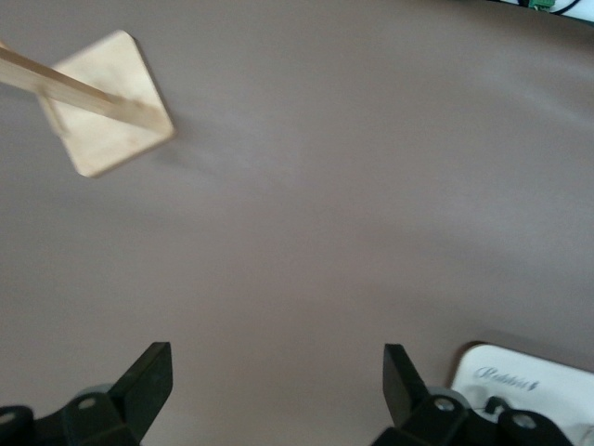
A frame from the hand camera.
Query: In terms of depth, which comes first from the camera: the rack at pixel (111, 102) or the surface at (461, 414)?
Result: The surface at (461, 414)
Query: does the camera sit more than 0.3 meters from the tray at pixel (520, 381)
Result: Yes
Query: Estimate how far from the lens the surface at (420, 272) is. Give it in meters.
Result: About 0.510 meters
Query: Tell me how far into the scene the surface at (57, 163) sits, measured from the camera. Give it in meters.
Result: About 0.544 meters
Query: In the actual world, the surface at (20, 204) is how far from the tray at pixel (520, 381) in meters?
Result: About 0.792 meters
